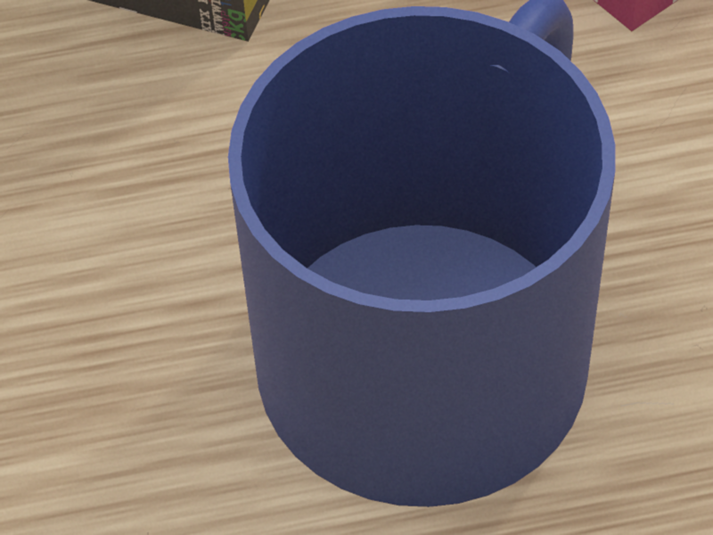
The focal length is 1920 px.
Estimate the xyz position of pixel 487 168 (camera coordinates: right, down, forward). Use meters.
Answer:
(0.035, -0.026, 0.509)

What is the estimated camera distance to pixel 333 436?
1.556 ft

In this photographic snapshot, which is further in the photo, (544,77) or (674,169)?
(674,169)

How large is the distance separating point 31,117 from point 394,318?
0.190 m

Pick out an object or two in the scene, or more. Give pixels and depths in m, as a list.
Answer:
- mug (423, 211): 0.532 m

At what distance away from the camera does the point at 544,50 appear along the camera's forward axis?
459 mm

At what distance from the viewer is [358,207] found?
1.722 feet

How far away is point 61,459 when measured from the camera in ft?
1.650

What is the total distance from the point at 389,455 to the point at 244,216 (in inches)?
3.01

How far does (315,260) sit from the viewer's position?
532 millimetres

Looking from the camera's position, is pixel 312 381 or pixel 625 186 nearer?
pixel 312 381

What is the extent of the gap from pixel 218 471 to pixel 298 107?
0.098 metres

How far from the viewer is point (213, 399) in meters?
0.512

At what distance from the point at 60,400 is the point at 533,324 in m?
0.144

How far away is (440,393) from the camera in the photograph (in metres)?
0.446

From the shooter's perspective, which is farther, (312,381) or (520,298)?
(312,381)

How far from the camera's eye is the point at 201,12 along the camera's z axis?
22.79 inches

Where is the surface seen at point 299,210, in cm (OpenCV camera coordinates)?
(-1.5, -1.5, 50.7)
